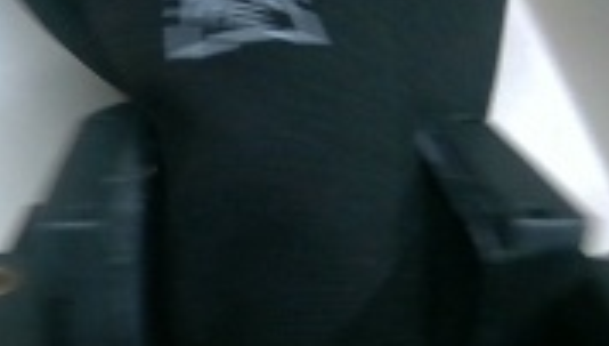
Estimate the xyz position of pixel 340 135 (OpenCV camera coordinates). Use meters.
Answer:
(0.004, -0.005, 0.091)

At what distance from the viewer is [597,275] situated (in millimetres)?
79

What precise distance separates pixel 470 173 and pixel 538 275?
15 millimetres

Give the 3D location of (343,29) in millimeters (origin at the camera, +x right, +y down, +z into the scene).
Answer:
(5, -18, 95)

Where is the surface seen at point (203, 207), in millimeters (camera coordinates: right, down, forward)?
(-12, 4, 88)

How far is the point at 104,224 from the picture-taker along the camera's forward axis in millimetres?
79

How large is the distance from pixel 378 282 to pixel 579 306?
22mm

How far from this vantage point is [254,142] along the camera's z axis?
0.289 feet

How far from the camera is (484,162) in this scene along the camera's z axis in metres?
0.093

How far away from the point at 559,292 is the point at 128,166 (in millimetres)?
51

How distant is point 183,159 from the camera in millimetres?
90

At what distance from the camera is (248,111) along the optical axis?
0.089 meters

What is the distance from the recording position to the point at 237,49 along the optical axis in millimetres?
91

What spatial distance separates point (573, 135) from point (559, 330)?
12.7cm

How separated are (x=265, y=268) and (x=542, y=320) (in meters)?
0.031

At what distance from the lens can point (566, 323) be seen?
3.22 inches

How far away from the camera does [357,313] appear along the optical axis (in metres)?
0.089
